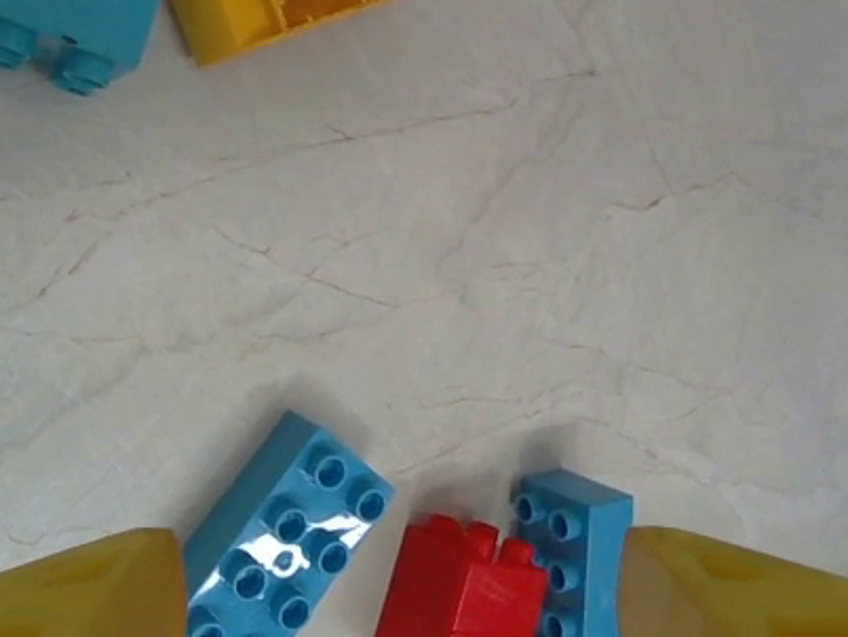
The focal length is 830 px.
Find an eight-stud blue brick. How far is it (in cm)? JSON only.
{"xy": [283, 581], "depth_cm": 20.7}
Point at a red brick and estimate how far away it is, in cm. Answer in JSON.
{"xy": [458, 606], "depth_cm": 22.2}
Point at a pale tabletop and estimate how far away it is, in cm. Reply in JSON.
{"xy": [617, 218], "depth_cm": 28.8}
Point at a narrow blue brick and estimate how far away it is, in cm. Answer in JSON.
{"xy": [574, 585], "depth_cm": 24.9}
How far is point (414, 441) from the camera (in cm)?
24.9
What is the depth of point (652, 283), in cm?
29.9
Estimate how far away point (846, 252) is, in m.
0.365
